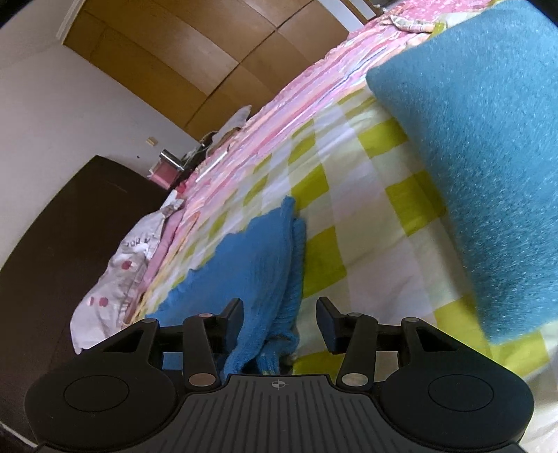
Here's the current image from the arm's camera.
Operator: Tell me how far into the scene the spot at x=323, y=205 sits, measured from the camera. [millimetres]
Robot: approx. 261 mm
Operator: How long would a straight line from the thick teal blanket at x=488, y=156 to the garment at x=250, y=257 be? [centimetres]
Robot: approx. 24.2 cm
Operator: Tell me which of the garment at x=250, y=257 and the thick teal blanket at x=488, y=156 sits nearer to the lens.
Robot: the thick teal blanket
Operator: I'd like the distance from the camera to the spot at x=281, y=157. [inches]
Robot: approx. 17.3 in
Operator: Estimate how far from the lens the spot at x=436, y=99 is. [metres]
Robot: approx. 0.109 m
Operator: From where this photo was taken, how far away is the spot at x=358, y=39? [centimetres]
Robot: approx. 63.0 cm
